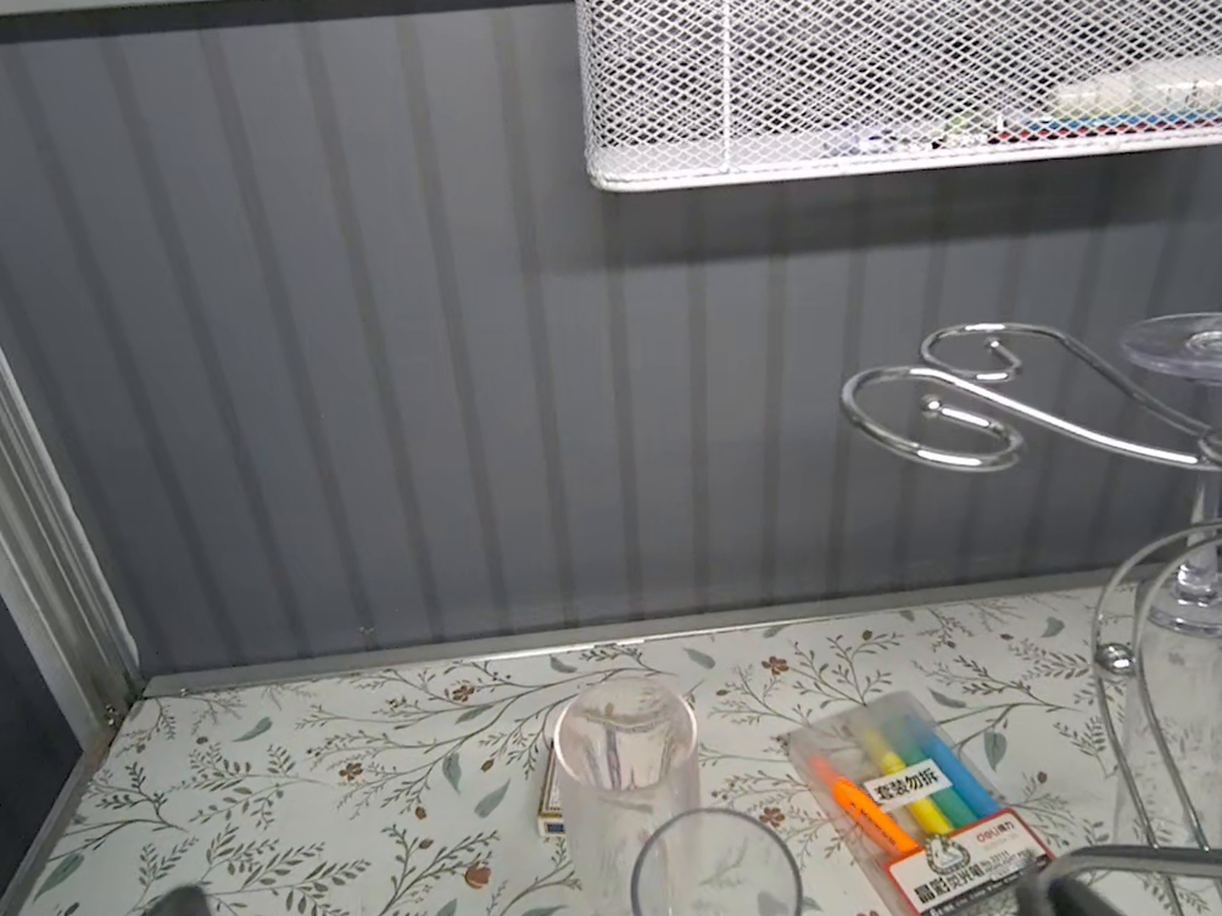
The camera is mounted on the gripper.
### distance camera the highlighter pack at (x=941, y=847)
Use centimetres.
47.2 cm

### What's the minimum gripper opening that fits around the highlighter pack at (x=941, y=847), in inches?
3.7 in

